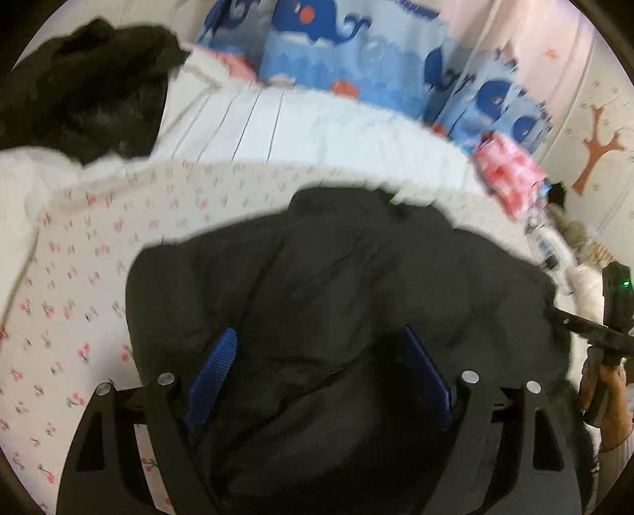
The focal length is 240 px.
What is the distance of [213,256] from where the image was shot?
0.180 m

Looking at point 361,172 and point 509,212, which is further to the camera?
point 509,212

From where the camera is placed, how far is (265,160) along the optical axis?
346mm

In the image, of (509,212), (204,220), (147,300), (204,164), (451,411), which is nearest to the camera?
(451,411)

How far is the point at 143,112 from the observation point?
0.260m

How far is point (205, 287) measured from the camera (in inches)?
6.39

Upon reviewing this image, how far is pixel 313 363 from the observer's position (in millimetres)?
132

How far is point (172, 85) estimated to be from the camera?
12.38 inches

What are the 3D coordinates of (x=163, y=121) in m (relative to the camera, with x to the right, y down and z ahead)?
(-0.277, -0.257, 0.310)

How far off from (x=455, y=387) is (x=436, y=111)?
0.979 meters

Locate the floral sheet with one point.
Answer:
[79,277]

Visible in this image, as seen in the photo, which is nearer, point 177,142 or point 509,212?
point 177,142

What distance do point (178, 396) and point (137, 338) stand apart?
92 millimetres

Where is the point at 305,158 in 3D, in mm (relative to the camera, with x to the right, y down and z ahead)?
(-22, -181, 383)

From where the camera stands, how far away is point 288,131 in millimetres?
407

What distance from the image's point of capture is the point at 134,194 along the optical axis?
0.746ft

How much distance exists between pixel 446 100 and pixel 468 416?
3.297 feet

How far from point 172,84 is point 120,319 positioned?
0.456m
